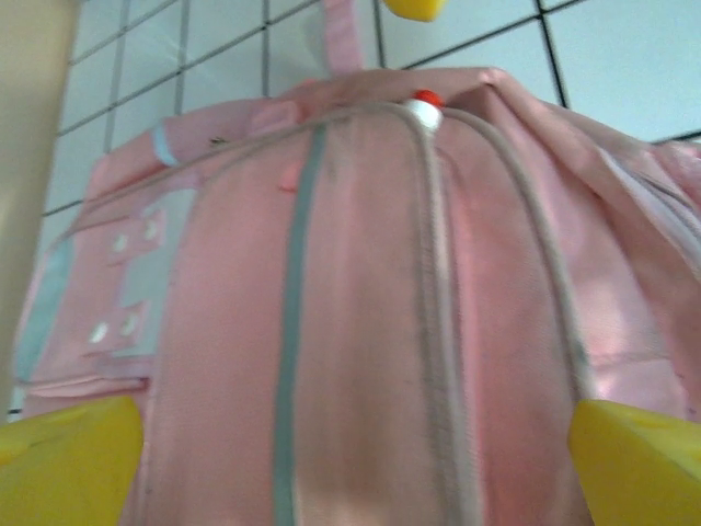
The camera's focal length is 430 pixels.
the spot at (669, 147) camera depth - 0.153 metres
the spot at (184, 489) camera depth - 0.174 metres
the red-capped tube at (426, 106) camera depth - 0.175 metres
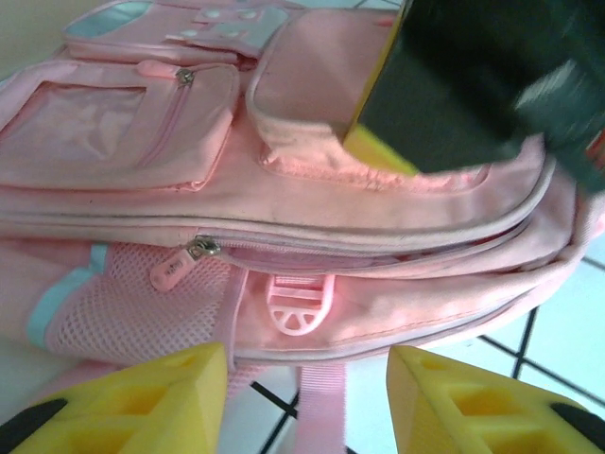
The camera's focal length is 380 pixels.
the pink plastic strap buckle at (298, 303) camera depth - 0.179 metres
the spot at (92, 399) camera depth - 0.065 metres
the spot at (275, 290) camera depth - 0.181 metres
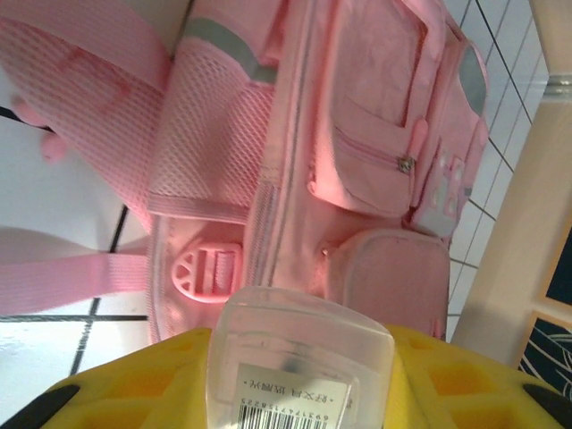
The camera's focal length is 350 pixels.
the spot at (479, 178) camera depth - 0.573 metres
the spot at (355, 294) camera depth - 0.196 metres
the spot at (196, 132) camera depth - 0.166 metres
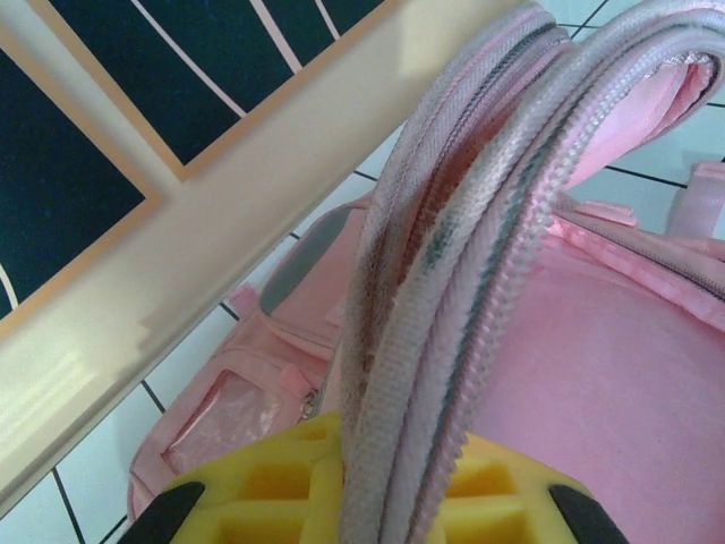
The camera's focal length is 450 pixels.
the spot at (129, 400) camera depth - 0.406 metres
the wooden rail at (171, 261) camera depth - 0.421 metres
the spot at (259, 27) camera depth - 0.390 metres
